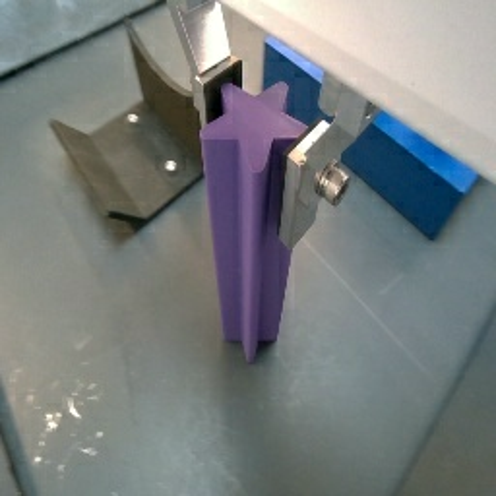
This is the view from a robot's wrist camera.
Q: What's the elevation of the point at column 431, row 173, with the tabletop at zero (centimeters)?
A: approximately 4.5 cm
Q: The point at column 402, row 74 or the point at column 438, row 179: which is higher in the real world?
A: the point at column 402, row 74
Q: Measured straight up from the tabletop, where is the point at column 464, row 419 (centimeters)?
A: approximately 1.7 cm
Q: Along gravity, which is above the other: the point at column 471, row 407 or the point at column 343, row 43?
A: the point at column 343, row 43
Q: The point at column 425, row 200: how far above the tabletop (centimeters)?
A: approximately 2.5 cm
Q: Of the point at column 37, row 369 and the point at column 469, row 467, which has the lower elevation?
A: the point at column 37, row 369
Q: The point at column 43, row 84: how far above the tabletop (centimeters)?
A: approximately 0.0 cm
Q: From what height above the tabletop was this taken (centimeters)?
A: approximately 22.8 cm
